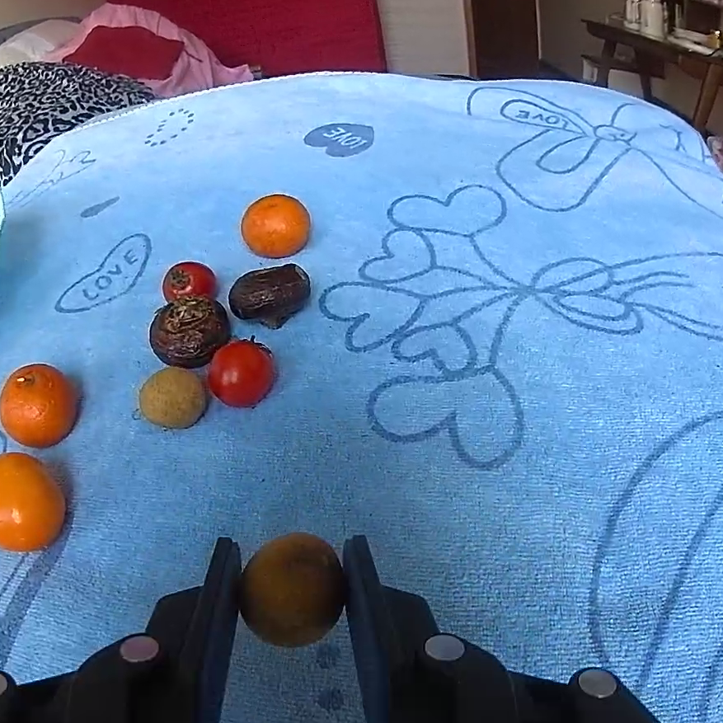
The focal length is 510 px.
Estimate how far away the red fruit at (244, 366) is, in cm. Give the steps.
True size: about 2.9 cm
Opposite edges: (226, 404), (257, 342)
Size in the image = sqrt((257 - 226)^2 + (404 - 342)^2) = 69 px
Distance from the camera = focal length * true size / size in the image = 510 * 2.9 / 69 = 21.4 cm
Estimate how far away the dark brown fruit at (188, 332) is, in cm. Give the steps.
True size: about 3.9 cm
Opposite edges: (149, 332), (230, 332)
Size in the image = 230 - 149 = 81 px
Distance from the camera = focal length * true size / size in the image = 510 * 3.9 / 81 = 24.6 cm
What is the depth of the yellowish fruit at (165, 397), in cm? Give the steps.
True size: about 2.8 cm
Opposite edges: (138, 397), (206, 397)
Size in the image = 206 - 138 = 68 px
Distance from the camera = focal length * true size / size in the image = 510 * 2.8 / 68 = 21.0 cm
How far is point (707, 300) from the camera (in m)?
0.20
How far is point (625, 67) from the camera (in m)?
1.86
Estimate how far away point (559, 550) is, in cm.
14.6
